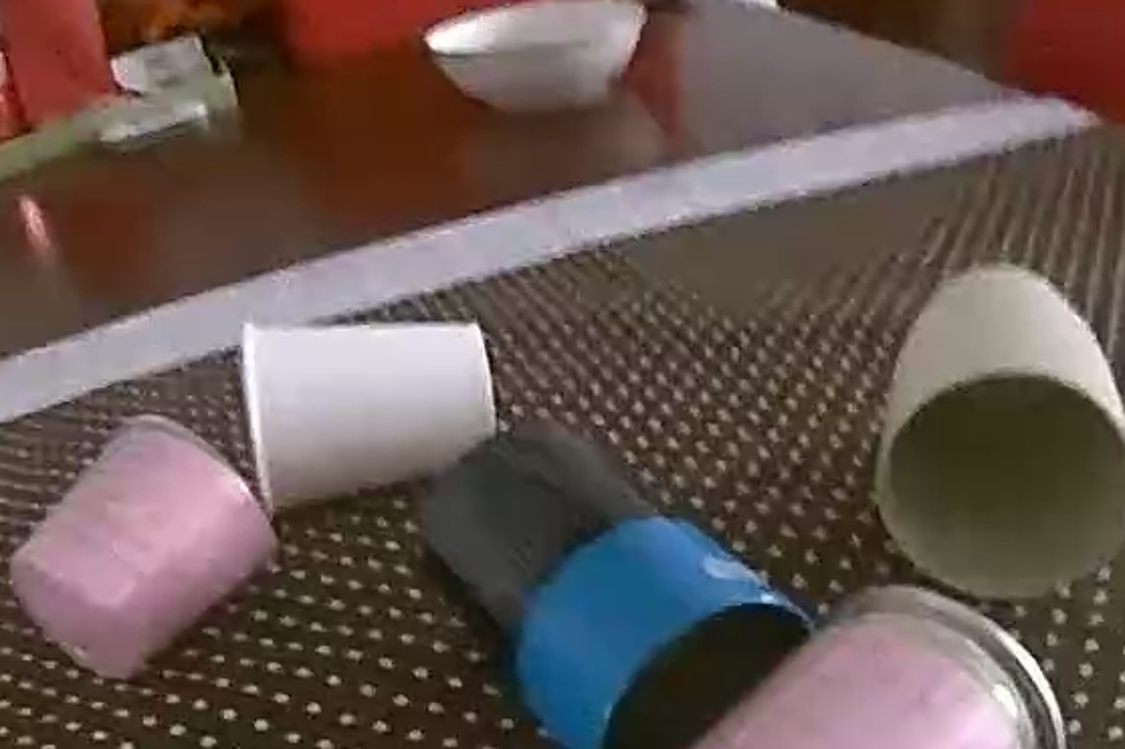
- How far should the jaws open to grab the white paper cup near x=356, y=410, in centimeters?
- approx. 6.0 cm
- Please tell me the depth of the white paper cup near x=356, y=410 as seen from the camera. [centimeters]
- approx. 44.3 cm
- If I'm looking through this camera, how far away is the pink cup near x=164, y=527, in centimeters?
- approx. 38.9 cm
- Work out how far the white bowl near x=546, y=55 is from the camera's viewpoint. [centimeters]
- approx. 87.4 cm
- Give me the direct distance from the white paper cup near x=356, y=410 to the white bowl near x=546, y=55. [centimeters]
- approx. 53.6 cm
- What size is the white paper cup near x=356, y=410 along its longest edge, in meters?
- approx. 0.090 m
